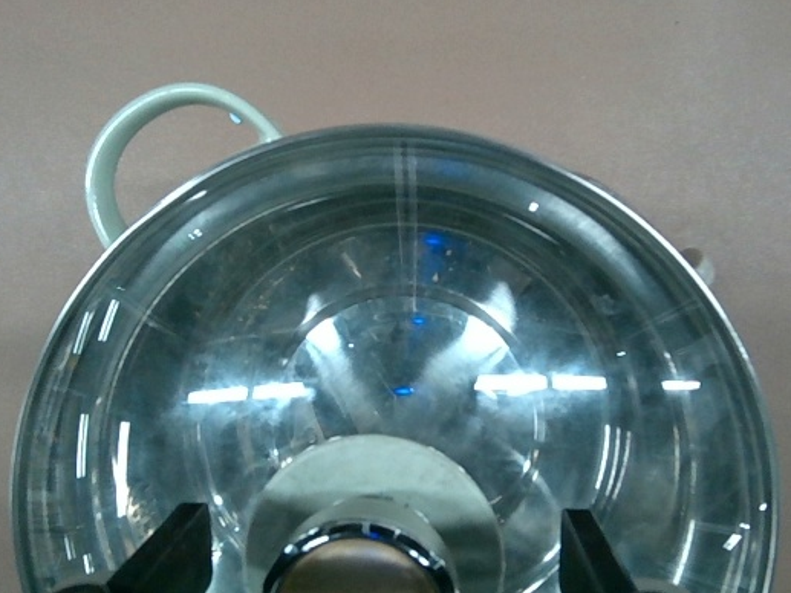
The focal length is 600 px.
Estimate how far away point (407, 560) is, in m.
0.128
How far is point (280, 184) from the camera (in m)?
0.184
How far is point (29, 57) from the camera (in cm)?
31.4
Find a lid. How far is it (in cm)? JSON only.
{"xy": [441, 292], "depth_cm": 20.8}
